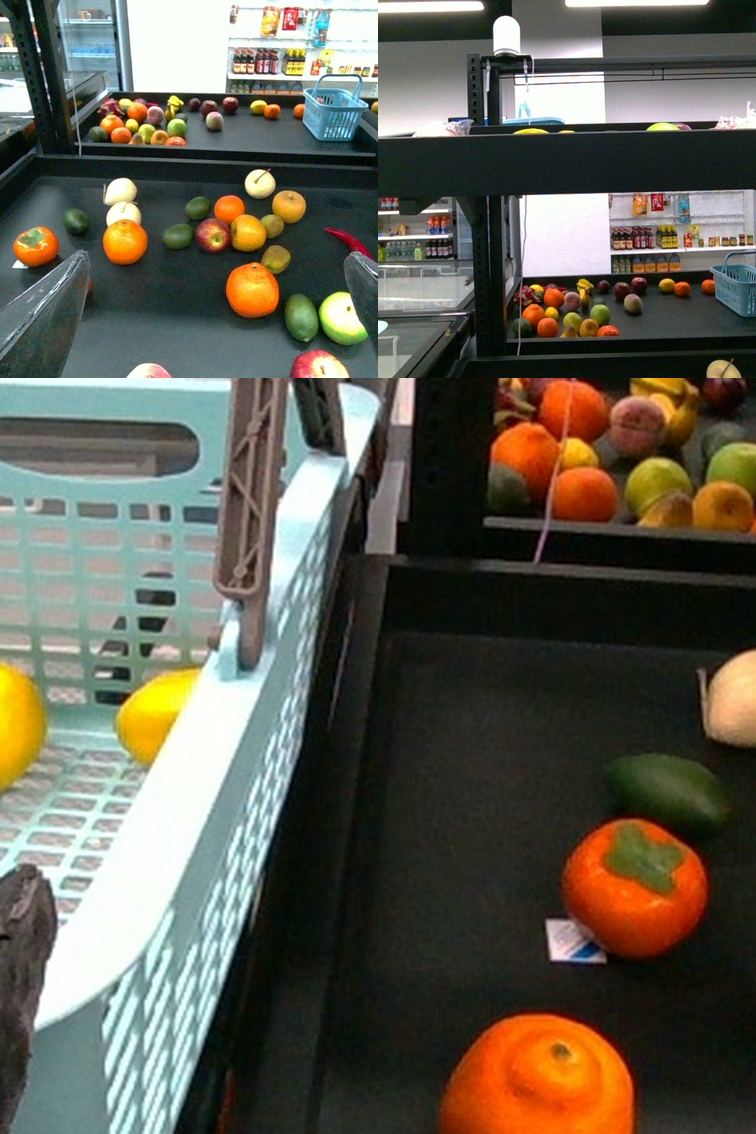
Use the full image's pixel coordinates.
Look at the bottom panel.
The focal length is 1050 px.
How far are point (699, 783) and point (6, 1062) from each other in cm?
68.8

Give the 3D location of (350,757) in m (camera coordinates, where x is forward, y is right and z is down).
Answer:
(0.677, -0.018, 0.000)

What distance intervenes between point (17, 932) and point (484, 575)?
88.4cm

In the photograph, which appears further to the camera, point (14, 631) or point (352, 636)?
point (352, 636)

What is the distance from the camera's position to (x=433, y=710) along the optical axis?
868 millimetres

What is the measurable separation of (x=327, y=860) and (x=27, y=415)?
0.919 ft

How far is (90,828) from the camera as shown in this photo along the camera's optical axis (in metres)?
0.50

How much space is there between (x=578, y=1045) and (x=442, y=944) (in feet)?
0.55

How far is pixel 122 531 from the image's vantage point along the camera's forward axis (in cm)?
51.5

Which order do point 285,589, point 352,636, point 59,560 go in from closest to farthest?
point 285,589, point 59,560, point 352,636

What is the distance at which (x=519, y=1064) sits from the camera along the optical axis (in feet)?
1.61

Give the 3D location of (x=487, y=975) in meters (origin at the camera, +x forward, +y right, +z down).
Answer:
(0.637, 0.065, 0.130)

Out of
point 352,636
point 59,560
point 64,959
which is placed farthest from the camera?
point 352,636

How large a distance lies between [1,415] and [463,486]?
1.728 feet

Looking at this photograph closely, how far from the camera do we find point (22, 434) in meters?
0.51

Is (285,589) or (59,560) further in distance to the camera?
(59,560)

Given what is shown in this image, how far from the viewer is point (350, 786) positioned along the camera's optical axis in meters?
0.65

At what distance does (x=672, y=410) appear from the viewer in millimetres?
1507

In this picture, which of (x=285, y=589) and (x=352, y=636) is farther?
(x=352, y=636)

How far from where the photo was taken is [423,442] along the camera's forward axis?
3.018 ft

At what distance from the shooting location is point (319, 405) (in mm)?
342

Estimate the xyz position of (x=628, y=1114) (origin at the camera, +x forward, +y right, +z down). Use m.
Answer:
(0.498, 0.117, 0.166)

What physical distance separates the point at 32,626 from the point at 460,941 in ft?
1.04
